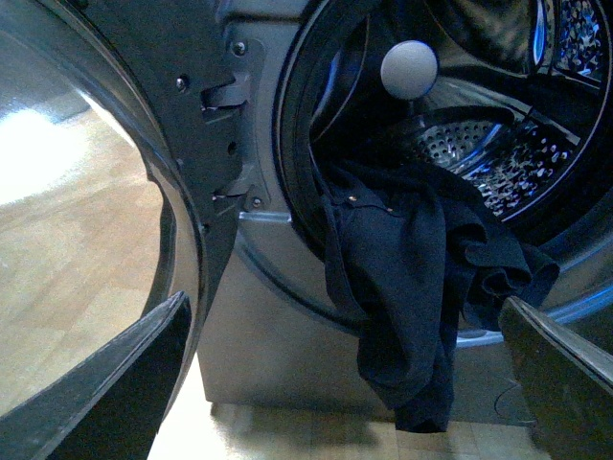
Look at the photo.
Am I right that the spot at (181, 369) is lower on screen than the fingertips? Yes.
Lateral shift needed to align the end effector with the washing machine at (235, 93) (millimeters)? Around 69 mm to the left.
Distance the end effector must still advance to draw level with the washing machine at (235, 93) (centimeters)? Approximately 25.7 cm.
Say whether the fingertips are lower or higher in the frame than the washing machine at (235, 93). In the frame, the fingertips appear lower than the washing machine at (235, 93).
